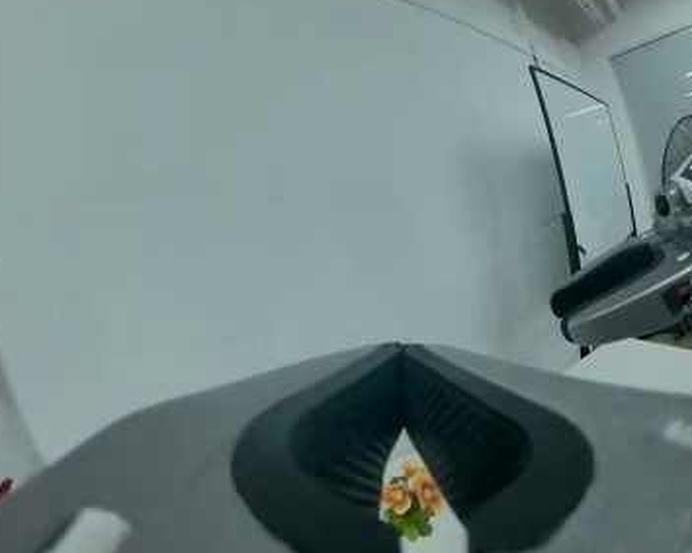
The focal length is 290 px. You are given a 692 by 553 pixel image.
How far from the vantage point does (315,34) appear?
69.8cm

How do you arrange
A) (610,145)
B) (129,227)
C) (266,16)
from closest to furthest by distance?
(129,227) → (266,16) → (610,145)

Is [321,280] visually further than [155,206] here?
Yes

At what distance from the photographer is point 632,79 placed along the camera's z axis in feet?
4.761

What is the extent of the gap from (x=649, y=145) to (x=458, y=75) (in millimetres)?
2272

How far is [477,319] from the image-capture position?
1050 millimetres

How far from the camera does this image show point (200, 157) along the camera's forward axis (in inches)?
24.45

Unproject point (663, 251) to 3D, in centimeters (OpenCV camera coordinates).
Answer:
(21.7, -0.2, 13.7)

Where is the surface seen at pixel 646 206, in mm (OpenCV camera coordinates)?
(2648, -459, 1778)

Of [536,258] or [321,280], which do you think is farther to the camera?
[536,258]

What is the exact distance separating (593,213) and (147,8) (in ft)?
5.477

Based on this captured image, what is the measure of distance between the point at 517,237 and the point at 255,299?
1.079 m

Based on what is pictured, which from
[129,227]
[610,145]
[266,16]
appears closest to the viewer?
[129,227]

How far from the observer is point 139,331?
0.599 m

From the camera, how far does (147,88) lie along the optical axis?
1.780ft

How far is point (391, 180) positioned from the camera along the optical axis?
85.3 centimetres

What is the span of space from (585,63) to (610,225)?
2110 mm

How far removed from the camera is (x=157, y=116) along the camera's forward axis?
1.850ft

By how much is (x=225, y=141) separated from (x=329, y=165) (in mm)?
275

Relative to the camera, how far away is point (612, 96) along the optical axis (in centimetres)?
165.1

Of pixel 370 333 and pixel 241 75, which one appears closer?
pixel 241 75

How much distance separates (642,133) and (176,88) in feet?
10.669

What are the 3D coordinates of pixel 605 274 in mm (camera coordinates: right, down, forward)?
(210, 11, 191)
